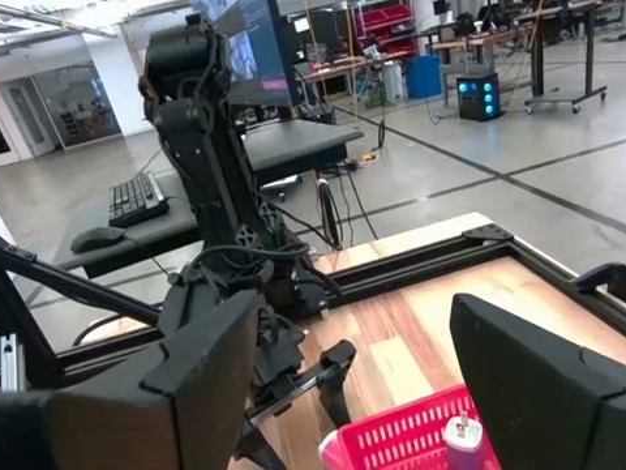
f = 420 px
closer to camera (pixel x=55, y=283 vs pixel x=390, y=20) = pixel x=55, y=283
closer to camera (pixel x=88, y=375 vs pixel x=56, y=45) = pixel x=88, y=375
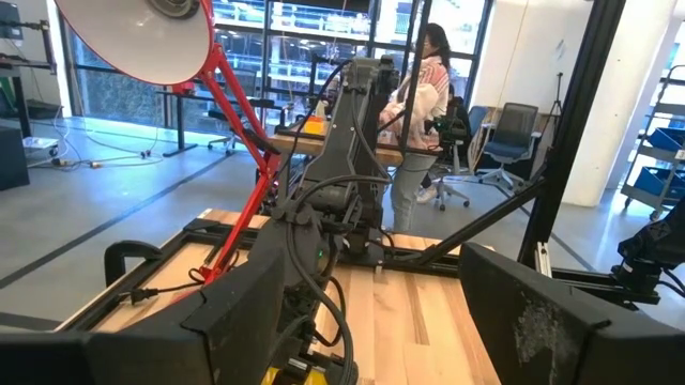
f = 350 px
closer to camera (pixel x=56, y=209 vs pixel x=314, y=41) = pixel x=56, y=209
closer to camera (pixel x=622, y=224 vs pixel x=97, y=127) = pixel x=622, y=224
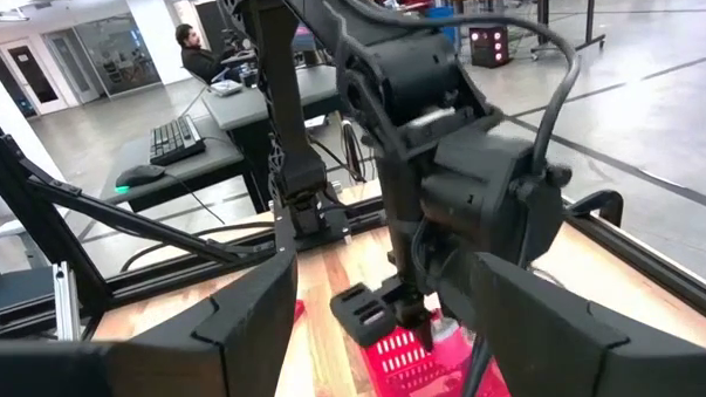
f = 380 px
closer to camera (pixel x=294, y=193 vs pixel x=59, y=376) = pixel x=59, y=376
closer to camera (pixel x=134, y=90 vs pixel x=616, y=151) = pixel x=616, y=151
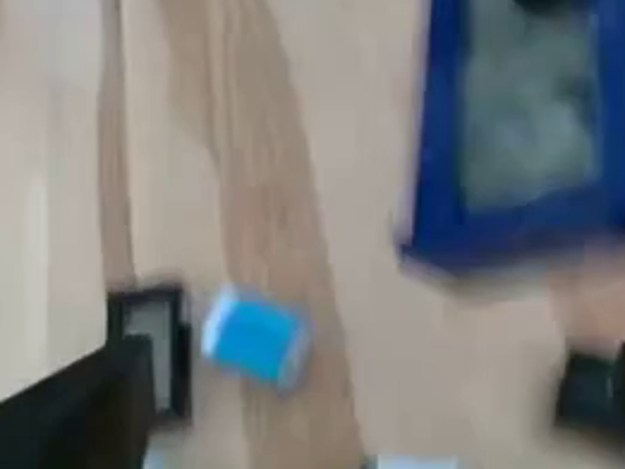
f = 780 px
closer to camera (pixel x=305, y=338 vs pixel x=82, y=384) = pixel x=82, y=384
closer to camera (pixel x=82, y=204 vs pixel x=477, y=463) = pixel x=477, y=463
